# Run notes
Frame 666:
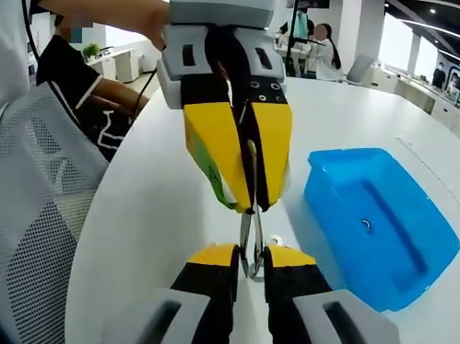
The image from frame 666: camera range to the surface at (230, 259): 8.9 cm
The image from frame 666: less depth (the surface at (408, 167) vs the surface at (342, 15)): the surface at (408, 167)
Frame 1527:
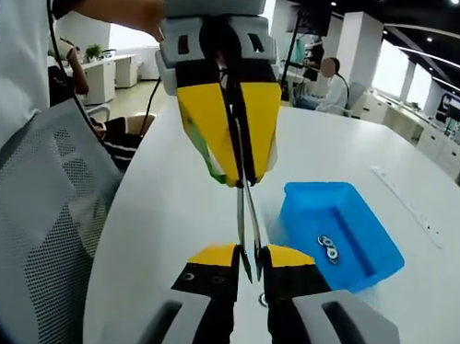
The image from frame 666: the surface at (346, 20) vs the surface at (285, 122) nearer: the surface at (285, 122)
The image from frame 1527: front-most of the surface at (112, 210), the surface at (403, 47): the surface at (112, 210)
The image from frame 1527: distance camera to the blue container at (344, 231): 25.5 cm
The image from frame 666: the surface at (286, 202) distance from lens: 20.4 cm
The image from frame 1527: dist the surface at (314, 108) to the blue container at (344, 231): 198.8 cm
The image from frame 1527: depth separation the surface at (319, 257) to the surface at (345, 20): 252.0 cm
